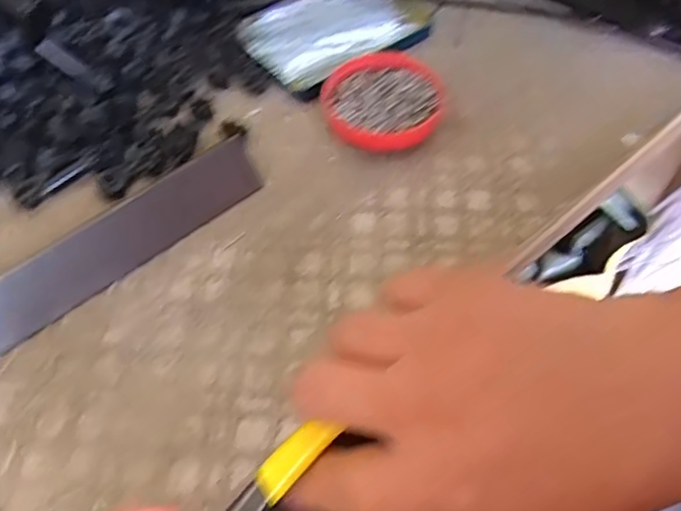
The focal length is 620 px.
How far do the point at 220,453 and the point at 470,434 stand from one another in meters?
0.158

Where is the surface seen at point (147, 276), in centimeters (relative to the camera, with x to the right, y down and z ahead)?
(-11.2, 1.2, 36.0)

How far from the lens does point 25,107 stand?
0.418 m

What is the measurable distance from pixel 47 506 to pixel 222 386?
94 millimetres

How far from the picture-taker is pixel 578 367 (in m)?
0.189

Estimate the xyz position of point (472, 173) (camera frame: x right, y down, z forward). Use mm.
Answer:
(85, -53, 403)

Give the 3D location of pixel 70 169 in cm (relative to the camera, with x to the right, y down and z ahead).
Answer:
(-17.2, -5.5, 39.5)

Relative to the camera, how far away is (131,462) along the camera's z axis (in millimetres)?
299

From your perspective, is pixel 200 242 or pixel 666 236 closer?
pixel 200 242

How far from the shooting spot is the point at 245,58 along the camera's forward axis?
1.485ft

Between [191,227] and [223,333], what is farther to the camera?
[191,227]

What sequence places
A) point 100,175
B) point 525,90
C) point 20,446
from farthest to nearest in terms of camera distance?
point 525,90
point 100,175
point 20,446

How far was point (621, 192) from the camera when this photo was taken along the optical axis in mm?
637

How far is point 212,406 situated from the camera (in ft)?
1.024

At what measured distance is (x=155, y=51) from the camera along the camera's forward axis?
45.1 centimetres

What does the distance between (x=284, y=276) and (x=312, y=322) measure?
0.115ft

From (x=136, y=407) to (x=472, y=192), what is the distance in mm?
233

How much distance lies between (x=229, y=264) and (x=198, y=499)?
131 mm

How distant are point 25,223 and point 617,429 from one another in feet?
1.137

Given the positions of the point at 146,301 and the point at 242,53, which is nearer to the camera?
the point at 146,301

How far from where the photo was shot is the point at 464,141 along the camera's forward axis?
0.416m

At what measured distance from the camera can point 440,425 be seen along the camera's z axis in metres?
0.183

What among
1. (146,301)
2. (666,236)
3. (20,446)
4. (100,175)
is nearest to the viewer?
(20,446)
